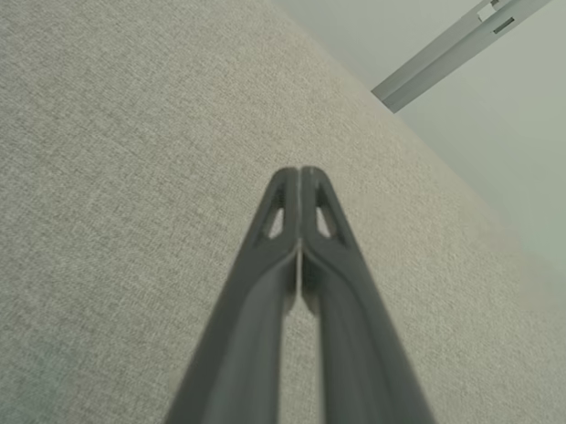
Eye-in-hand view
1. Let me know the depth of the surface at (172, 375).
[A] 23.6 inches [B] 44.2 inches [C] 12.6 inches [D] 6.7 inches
[D] 6.7 inches
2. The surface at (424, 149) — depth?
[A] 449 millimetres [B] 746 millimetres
[A] 449 millimetres
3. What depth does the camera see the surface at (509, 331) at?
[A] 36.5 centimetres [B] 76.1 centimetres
[A] 36.5 centimetres
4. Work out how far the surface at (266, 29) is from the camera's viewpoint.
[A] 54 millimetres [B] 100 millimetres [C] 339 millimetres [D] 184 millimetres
[C] 339 millimetres
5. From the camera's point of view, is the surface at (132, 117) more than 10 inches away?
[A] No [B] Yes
[A] No
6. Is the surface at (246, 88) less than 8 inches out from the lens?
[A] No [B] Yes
[A] No
